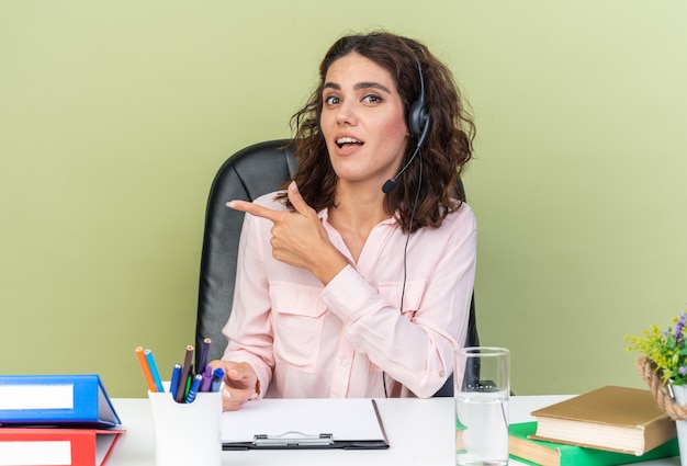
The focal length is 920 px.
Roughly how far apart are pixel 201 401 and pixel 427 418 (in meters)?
0.43

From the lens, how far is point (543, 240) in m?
2.32

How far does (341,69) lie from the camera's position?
70.2 inches

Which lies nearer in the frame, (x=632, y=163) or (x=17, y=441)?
(x=17, y=441)

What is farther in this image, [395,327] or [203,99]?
[203,99]

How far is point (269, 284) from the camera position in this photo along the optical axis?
1777 millimetres

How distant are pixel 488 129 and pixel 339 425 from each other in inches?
49.0

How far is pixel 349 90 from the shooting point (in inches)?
69.0

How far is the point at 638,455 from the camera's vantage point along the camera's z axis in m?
1.04

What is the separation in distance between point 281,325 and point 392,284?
223 millimetres

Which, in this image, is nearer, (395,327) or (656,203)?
(395,327)

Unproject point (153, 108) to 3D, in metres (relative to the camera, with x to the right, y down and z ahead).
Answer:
(-0.46, -0.30, 2.21)

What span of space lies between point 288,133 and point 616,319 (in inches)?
37.5

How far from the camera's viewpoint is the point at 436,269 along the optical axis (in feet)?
5.74

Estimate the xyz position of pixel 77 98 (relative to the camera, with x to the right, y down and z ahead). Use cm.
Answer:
(-63, -32, 219)

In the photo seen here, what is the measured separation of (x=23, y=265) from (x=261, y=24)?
815mm

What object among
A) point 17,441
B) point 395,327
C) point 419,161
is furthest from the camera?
point 419,161

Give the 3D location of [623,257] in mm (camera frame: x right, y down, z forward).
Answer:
(709, 61, 2328)

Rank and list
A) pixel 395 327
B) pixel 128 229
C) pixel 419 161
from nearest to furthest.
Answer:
pixel 395 327
pixel 419 161
pixel 128 229

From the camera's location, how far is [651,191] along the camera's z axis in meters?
2.31

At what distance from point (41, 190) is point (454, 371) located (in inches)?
58.1

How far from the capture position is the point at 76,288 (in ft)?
7.32

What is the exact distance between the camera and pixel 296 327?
1.73m
